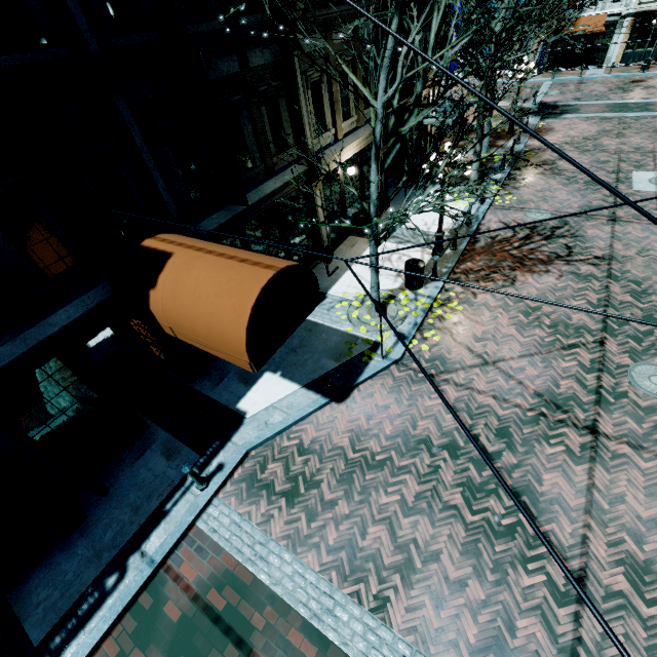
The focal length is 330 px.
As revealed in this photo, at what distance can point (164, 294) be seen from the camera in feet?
18.3

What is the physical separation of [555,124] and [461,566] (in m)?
25.5

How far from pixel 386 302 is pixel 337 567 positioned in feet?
23.3

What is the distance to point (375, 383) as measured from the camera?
8.50m

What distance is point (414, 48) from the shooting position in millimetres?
2293

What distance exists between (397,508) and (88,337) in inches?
318

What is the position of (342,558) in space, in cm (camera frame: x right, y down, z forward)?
(25, 412, 588)

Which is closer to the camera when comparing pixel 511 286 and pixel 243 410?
pixel 243 410

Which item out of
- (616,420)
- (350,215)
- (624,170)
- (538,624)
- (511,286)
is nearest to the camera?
(538,624)

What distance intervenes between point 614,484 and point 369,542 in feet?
15.4

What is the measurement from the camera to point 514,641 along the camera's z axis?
4.84m

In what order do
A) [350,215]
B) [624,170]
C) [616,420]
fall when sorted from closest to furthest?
[616,420] → [350,215] → [624,170]

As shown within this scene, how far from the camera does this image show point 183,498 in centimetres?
693

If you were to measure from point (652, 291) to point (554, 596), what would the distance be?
29.2 ft

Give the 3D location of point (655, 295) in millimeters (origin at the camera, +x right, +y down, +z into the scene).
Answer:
(9238, -943, 9281)

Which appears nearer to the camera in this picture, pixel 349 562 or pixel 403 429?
pixel 349 562

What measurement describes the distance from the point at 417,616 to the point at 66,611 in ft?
19.9

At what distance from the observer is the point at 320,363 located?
9055mm

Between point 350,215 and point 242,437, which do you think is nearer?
point 242,437

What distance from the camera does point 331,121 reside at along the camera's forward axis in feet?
35.8

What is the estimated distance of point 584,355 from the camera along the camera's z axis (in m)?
8.19

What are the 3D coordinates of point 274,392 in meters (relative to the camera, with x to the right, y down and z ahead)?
(-1.41, 1.68, 8.58)

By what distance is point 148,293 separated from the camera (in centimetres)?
582
